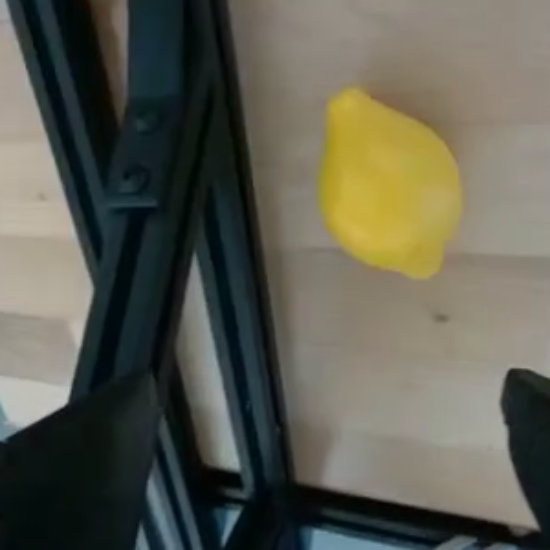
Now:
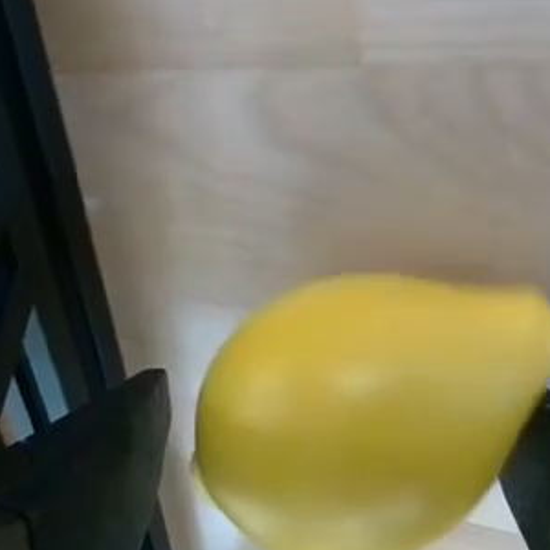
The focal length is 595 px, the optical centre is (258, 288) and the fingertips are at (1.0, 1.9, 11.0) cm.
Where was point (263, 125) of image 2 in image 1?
[350, 8]
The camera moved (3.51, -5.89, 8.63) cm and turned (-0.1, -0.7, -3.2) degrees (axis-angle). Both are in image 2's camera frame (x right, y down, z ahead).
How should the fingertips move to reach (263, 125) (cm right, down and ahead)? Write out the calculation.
Match in image 1: (350, 8)
Lens distortion: small
With the camera's turn undone = (350, 8) rotated by (0.1, 0.7, 3.2) degrees = (373, 12)
Shift in y = 12 - 125 = -113 px
Pixels from centre = 12 - 288 = -276 px
Depth = (focal length · move down - pixels from centre · move ahead) / shift = (595 · (-5.89) - (-276) · 8.63) / (-113) = (-3504.55 - (-2381.88)) / (-113) = -1122.67 / (-113) = 9.9 cm
Right of the camera = (x - centre x) · depth / focal length = (263 - 258) · 9.9 / 595 = 0.1 cm
Down from the camera = (y - centre y) · depth / focal length = (125 - 288) · 9.9 / 595 = -2.7 cm
Offset = (right, down, depth) - fingertips = (0.1, -2.7, 9.9) - (1.0, 1.9, 11.0) = (-0.9, -4.6, -1.1) cm
Between the fingers? no
